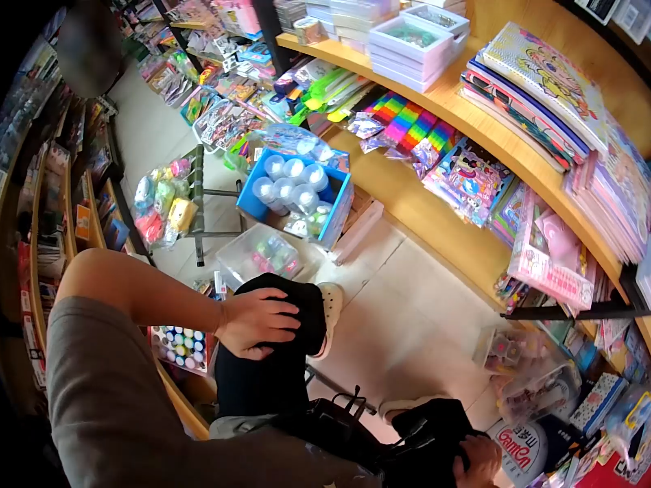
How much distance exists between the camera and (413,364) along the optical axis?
0.765m

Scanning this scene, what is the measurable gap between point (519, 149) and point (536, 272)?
20.0 centimetres

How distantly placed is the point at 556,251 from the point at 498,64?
32.5 centimetres

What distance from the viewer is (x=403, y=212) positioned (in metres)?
0.789

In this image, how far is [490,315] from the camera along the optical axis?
69.8 centimetres

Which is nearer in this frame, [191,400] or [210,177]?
[191,400]

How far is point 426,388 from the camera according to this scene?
736 millimetres

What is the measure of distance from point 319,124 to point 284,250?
446mm

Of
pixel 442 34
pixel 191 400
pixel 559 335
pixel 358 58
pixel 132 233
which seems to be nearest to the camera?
pixel 442 34

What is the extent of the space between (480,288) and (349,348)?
493 mm

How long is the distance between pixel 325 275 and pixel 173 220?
0.525 meters

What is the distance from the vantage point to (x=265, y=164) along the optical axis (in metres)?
0.575

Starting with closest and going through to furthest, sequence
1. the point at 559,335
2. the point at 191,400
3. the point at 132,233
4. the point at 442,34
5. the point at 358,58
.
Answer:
the point at 442,34
the point at 358,58
the point at 559,335
the point at 191,400
the point at 132,233

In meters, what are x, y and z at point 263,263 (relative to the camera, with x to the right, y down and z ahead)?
(-0.219, 0.066, 0.856)

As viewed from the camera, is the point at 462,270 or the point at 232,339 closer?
the point at 232,339

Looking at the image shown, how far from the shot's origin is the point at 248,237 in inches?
34.48

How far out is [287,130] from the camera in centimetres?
45.8

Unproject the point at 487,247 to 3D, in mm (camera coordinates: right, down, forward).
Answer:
(515, 10, 683)

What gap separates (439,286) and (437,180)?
457 millimetres

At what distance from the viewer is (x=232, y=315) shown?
1.139 ft

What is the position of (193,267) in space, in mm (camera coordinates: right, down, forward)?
(-540, 95, 918)

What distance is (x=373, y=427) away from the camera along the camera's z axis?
670mm

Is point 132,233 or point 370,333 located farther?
point 132,233
